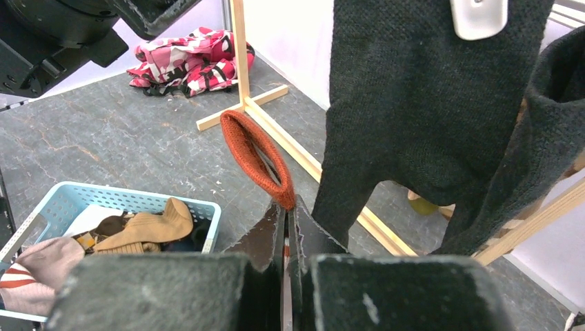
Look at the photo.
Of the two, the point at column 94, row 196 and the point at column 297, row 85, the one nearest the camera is the point at column 94, row 196.
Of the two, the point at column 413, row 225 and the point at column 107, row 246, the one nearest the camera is the point at column 107, row 246.
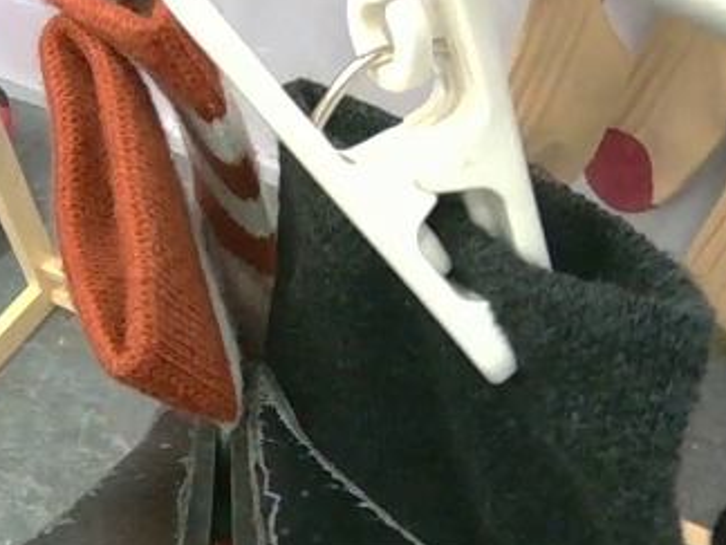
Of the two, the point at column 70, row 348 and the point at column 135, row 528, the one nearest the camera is the point at column 135, row 528.
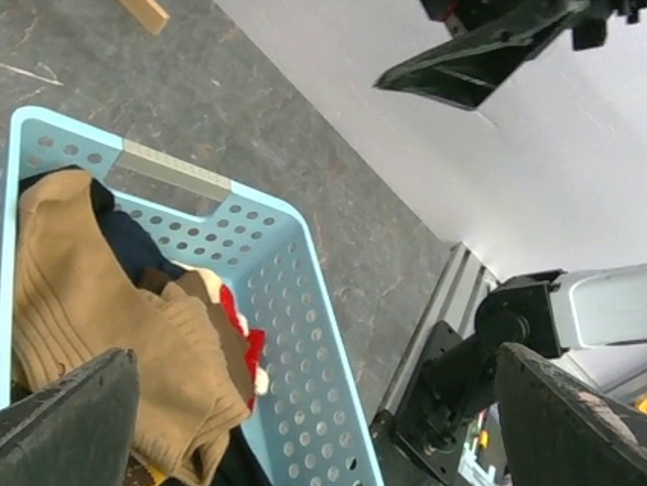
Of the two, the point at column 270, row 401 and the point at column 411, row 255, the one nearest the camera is the point at column 270, row 401.
